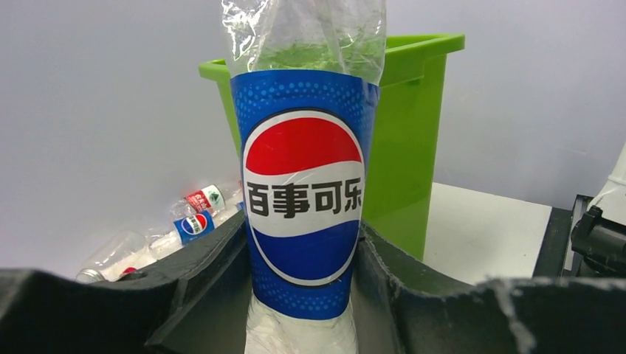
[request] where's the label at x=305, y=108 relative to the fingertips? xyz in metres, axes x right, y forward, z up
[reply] (0.003, -0.061, 0.037)
